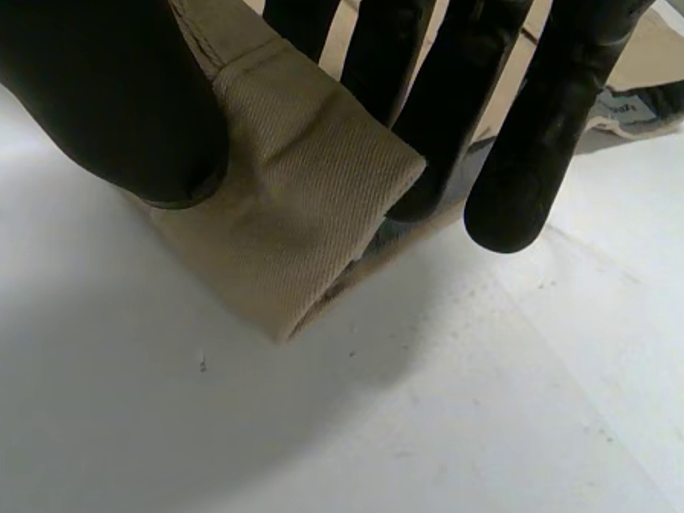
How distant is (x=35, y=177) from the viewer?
124 mm

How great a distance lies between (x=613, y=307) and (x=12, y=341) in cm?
18.4

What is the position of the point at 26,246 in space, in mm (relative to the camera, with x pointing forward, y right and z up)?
(115, -61, 2)

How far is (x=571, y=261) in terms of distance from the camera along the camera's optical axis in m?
0.212

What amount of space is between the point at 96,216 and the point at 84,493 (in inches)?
2.20

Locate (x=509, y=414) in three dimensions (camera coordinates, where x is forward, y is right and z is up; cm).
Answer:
(15.6, 4.3, -4.0)

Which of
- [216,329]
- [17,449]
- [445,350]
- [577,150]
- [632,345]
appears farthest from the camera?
[577,150]

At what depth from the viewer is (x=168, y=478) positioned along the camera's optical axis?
0.106 m

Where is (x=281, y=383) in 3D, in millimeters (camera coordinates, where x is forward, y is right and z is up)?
(128, -13, -27)

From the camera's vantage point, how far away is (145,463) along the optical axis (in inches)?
4.16

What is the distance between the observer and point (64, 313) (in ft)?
0.366

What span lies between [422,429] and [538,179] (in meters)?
0.063

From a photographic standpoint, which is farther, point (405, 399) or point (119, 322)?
point (405, 399)

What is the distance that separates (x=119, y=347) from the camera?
11.4cm

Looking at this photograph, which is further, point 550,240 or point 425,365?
point 550,240

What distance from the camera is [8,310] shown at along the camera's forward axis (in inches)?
4.21

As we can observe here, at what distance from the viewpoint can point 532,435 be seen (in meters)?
0.156

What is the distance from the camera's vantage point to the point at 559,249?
0.212m

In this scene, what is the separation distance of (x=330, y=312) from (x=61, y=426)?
2.54 inches

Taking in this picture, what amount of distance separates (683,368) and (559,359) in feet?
0.204

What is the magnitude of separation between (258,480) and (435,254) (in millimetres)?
88

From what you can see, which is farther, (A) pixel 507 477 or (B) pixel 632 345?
(B) pixel 632 345

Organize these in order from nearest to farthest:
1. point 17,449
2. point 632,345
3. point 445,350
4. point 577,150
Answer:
point 17,449
point 445,350
point 632,345
point 577,150
